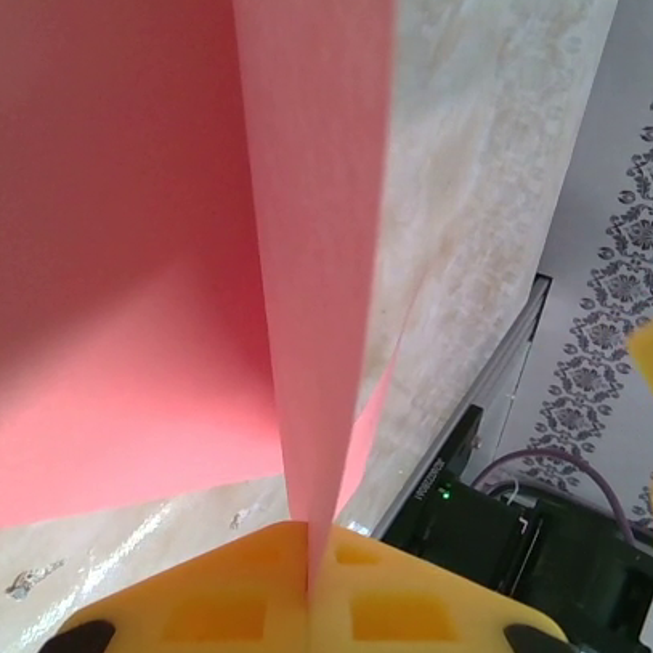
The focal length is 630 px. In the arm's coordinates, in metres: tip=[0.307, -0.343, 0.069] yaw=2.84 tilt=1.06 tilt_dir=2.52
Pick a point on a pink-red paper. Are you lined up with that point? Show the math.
Pink-red paper: at (87, 286)
Spot straight below the gripper: (72, 421)
Error right in the image ≈ 0.011 m
Error up in the image ≈ 0.023 m
Image right, in the arm's axes = (cos(yaw), sin(yaw)) = (cos(2.84), sin(2.84)) = (-0.955, 0.297)
Image up, in the arm's axes = (-sin(yaw), cos(yaw)) = (-0.297, -0.955)
Move = error right · image right + error up · image up = 0.011 · (-0.955, 0.297) + 0.023 · (-0.297, -0.955) = (-0.017, -0.019) m
Goal = tip + move = (0.307, -0.343) + (-0.017, -0.019) = (0.290, -0.362) m
Distance to move = √((-0.017)² + (-0.019)²) = 0.025 m
Lined up (within 0.02 m)? 0.025 ≥ 0.02, so no
